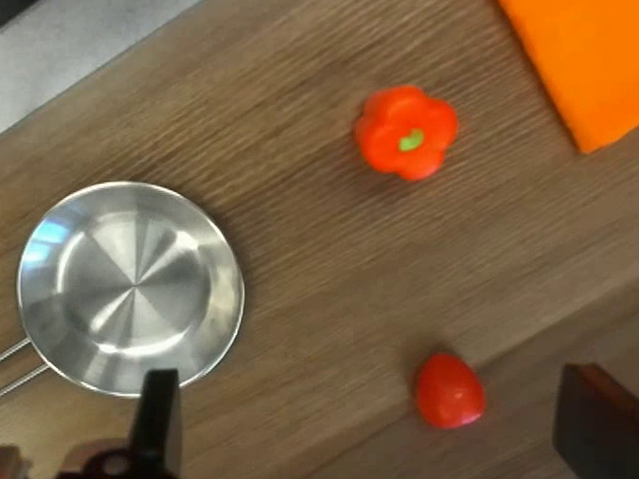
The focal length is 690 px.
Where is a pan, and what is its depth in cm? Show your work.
Pixel: (127, 277)
Edges: (82, 189), (100, 392)
Span in pixels = √((100 − 82)² + (392 − 189)²) = 204 px
Real span ≈ 12.9 cm
Depth = focal length × real span ÷ span in pixels = 690 × 12.9 ÷ 204 = 43.6 cm
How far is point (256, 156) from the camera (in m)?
0.417
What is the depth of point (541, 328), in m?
0.459
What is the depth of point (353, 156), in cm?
41.8
